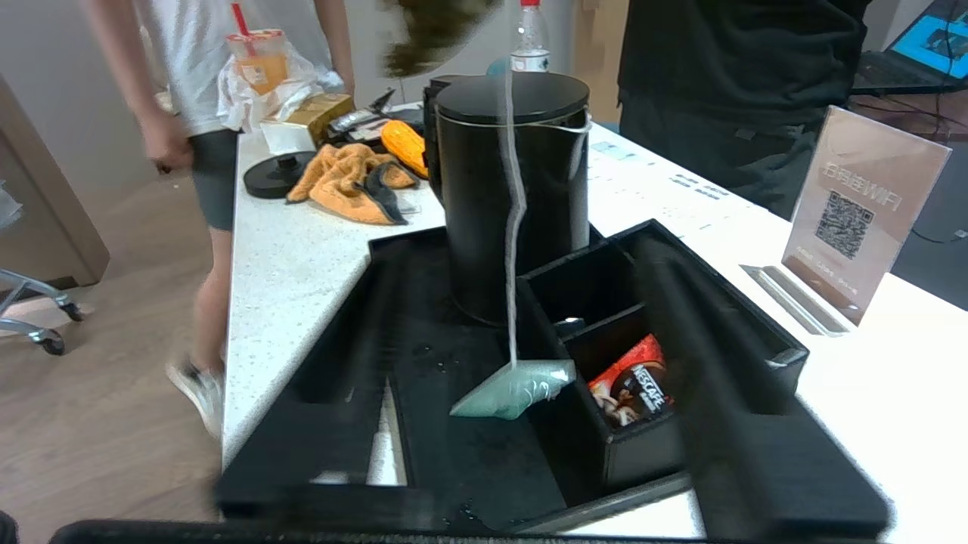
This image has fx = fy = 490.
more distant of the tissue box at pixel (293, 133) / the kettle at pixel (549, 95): tissue box
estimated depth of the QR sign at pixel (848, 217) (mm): 386
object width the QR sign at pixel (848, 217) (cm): 3.9
